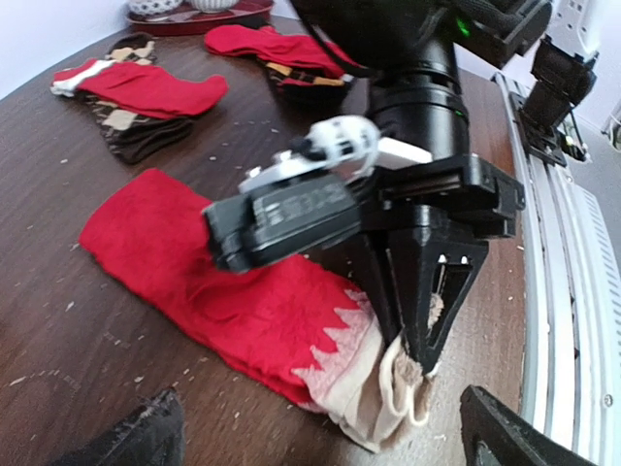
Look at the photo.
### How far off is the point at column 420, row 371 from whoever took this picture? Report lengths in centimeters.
15.0 cm

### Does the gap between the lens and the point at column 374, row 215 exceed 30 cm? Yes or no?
no

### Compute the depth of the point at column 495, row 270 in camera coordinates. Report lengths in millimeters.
226 mm

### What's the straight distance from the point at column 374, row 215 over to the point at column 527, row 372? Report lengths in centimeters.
15.3 cm

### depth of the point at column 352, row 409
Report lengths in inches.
5.6 in

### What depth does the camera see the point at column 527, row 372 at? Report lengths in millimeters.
177 mm

